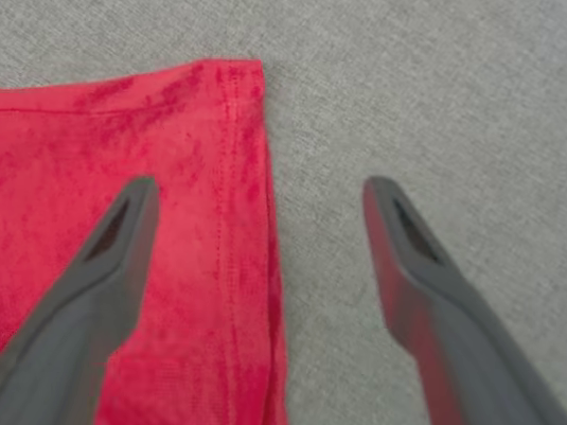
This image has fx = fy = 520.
est. distance the spot at pixel (321,346) to the spot at pixel (237,272) (millimeters) = 43
Distance (the spot at pixel (319,418), the spot at pixel (27,62)) (millimeters) = 181
the spot at pixel (322,1) depth (millimeters) = 213
depth reading for the spot at pixel (286,163) (millimeters) = 206
depth at the spot at pixel (319,418) (millimeters) = 205
spatial distance the spot at pixel (236,400) to the spot at pixel (286,163) (millimeters) = 91
